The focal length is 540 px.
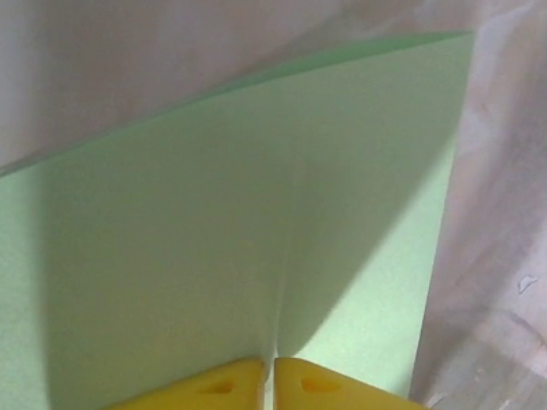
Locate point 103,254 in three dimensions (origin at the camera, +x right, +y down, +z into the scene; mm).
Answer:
(-20, 6, 63)

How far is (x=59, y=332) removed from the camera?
2.49 inches

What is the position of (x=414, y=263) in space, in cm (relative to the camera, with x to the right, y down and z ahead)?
(2.9, 1.2, 11.3)

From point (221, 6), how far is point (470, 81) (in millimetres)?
63

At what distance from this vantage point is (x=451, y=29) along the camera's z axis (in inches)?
3.73

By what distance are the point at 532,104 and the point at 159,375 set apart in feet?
0.352

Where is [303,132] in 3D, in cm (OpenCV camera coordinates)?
(0.4, -1.0, 7.7)

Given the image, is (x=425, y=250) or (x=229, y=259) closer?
(x=229, y=259)

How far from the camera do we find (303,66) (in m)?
0.074

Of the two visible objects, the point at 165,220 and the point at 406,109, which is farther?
the point at 406,109

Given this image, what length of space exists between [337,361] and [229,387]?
34 mm

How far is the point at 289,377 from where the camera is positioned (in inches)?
3.23

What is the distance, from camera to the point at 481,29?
0.102 m

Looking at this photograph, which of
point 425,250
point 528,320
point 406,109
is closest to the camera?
point 406,109

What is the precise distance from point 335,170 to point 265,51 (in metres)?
0.024

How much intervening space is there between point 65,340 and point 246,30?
4.3cm

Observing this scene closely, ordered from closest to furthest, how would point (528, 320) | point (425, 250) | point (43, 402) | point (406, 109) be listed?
point (43, 402) → point (406, 109) → point (425, 250) → point (528, 320)

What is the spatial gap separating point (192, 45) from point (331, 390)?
5.2cm

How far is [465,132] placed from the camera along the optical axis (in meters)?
0.112

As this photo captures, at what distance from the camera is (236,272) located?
0.259 feet

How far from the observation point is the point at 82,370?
68 mm

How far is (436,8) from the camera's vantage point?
0.294 ft

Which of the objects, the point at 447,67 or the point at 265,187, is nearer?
the point at 265,187
